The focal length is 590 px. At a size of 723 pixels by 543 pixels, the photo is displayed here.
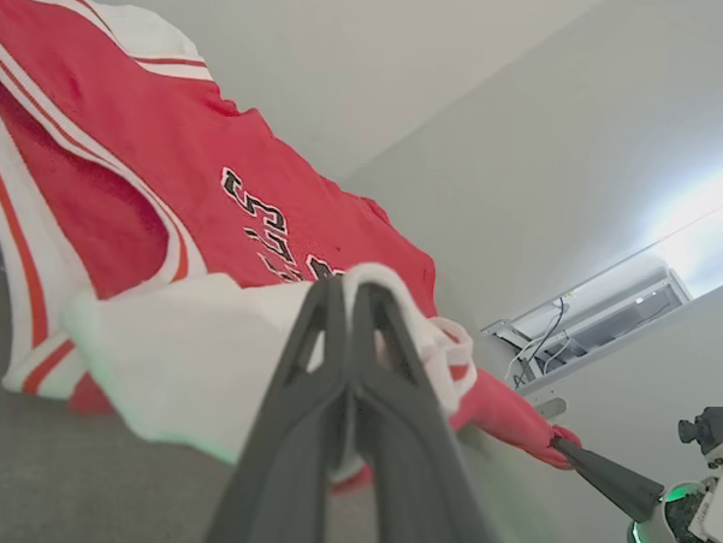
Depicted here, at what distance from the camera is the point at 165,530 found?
0.199m

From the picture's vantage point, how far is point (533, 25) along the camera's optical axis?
73.2cm

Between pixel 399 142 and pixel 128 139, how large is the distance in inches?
25.13

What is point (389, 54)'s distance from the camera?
2.317ft

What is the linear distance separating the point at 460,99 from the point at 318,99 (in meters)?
0.212

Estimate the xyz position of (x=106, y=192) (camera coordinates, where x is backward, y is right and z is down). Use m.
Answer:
(-0.228, -0.099, -0.031)

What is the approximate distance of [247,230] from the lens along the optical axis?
323 mm

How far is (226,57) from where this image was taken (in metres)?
0.635

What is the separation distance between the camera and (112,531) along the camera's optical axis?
18.3 cm

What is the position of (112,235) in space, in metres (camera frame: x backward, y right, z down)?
(-0.218, -0.091, -0.014)

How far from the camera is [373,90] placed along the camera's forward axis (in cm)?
75.3

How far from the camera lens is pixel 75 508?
0.176 metres

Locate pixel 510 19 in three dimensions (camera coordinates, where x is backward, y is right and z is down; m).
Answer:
(-0.712, 0.190, -0.317)

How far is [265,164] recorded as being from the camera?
398 millimetres

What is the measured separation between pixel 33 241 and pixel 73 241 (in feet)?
0.067
